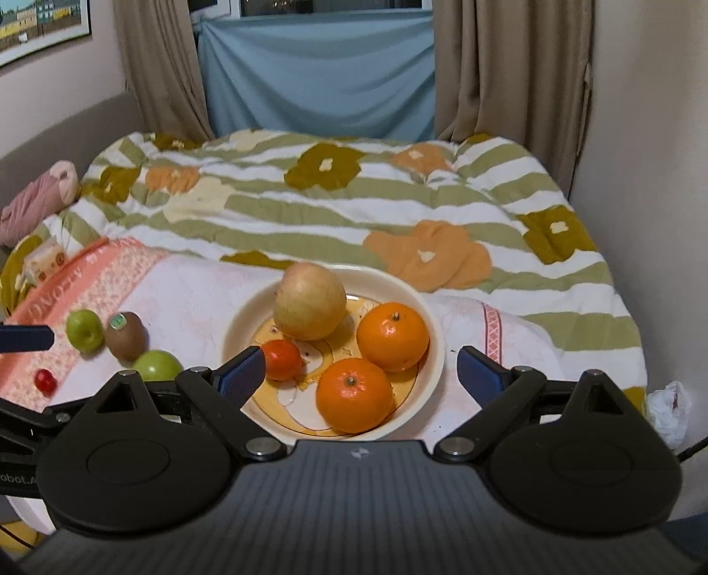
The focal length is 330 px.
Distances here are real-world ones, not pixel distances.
- Any idea how far the spot at (440,241) is from the spot at (112,213)?
- 1.053m
- distance from camera to the spot at (440,241)?
- 0.727m
- How much farther from the camera is the spot at (272,127) than the spot at (106,187)?
- 0.550m
- How far off is the spot at (82,190) from whoever took this picture?
- 0.898m
- Is the spot at (465,231) in front of the spot at (112,213), as seen from the camera? True or false?
- True
- Range to the spot at (198,204)?
- 0.906m
